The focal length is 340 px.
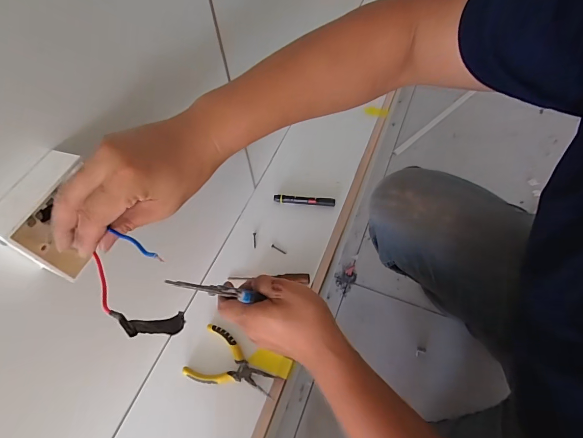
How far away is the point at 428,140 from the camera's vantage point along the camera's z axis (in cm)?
97.9

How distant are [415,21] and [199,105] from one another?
20.5cm

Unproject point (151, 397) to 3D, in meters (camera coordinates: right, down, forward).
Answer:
(-0.231, 0.295, 0.562)

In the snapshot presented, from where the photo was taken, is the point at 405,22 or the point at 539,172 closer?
the point at 405,22

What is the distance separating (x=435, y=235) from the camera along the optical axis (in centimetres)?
48.2

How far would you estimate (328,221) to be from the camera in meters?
0.71

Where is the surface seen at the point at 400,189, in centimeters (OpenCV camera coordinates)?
(16.4, -4.5, 51.1)

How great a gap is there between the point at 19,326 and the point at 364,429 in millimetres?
635

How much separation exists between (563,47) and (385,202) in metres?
0.30

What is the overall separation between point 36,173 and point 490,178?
3.352 ft

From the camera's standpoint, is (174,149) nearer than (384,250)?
Yes

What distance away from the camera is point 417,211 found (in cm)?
49.6

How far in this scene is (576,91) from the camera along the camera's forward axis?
24.8 cm

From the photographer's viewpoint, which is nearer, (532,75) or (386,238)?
(532,75)

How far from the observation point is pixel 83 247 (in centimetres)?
27.5

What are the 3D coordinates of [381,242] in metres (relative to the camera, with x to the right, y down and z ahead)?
(0.141, 0.037, 0.533)

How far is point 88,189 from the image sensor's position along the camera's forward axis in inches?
10.24

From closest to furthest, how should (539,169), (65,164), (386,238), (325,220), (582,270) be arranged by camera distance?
(582,270) < (65,164) < (386,238) < (325,220) < (539,169)

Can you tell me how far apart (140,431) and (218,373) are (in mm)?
147

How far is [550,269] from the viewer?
0.917 feet

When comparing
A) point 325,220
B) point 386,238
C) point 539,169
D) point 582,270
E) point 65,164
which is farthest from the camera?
point 539,169

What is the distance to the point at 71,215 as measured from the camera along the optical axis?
26.8 cm

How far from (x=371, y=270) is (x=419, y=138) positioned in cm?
42.1
